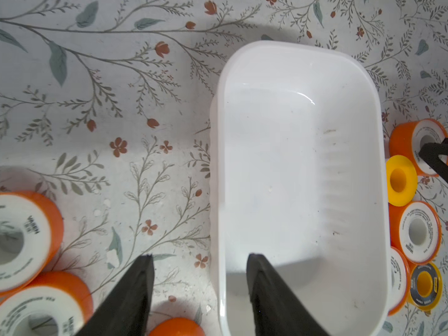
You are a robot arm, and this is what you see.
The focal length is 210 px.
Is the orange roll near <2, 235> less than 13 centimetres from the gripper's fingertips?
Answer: No.
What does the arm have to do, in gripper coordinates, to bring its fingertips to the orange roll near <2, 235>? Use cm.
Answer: left 17.5, then down 5.6, then forward 6.5
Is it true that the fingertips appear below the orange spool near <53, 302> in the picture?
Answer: No.
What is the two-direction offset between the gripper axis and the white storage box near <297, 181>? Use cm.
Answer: right 10.3, then down 5.0
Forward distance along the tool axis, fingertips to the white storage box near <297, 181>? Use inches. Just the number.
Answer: 5.2
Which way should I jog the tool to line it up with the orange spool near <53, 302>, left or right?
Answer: left
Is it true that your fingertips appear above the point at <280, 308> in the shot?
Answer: Yes.
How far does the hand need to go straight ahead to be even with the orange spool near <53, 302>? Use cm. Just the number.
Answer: 3.3
